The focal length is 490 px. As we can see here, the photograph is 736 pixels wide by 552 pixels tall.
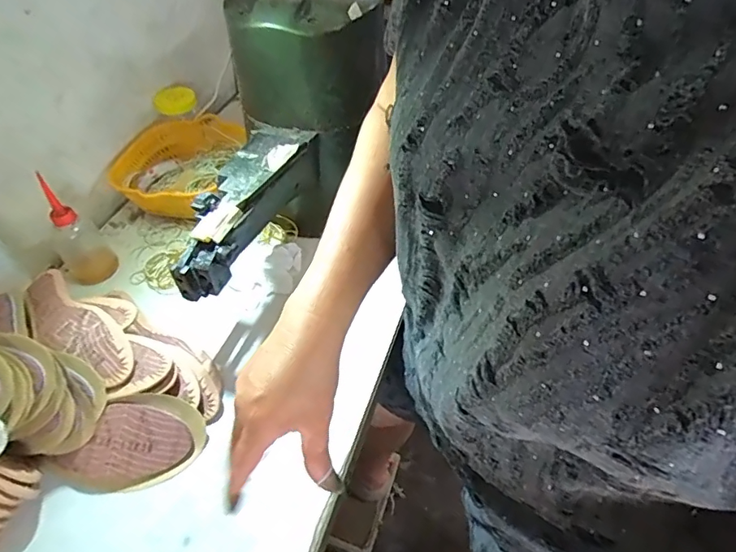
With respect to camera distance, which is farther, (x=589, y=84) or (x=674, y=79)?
(x=589, y=84)

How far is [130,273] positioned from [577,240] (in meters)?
0.703

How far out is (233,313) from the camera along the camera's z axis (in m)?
0.686

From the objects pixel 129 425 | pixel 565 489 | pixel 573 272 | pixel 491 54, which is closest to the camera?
pixel 573 272

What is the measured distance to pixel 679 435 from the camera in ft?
0.482

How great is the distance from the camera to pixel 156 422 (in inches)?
21.08

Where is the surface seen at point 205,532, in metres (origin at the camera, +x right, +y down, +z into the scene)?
(-0.164, 0.261, 0.495)

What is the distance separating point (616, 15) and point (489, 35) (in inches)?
2.51

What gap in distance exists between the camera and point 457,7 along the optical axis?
23.0cm

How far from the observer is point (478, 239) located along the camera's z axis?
0.243 metres

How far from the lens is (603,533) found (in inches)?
11.48

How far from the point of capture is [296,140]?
0.629 metres

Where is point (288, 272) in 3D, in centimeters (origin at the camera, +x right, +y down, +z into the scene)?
(-11.5, -0.5, 70.9)

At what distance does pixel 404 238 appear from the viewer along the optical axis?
310 mm

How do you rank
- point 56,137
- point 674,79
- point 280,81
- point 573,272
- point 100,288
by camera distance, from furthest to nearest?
point 56,137, point 100,288, point 280,81, point 573,272, point 674,79

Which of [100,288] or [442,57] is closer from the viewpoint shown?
[442,57]

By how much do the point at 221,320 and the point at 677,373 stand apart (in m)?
0.614

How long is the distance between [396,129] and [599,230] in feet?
0.452

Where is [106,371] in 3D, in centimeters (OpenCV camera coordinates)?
(-29.0, 10.6, 54.0)

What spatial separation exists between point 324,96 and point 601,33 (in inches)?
18.85

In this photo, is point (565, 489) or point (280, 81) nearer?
point (565, 489)

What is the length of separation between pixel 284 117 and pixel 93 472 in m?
0.477

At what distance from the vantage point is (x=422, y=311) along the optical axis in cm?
33.6
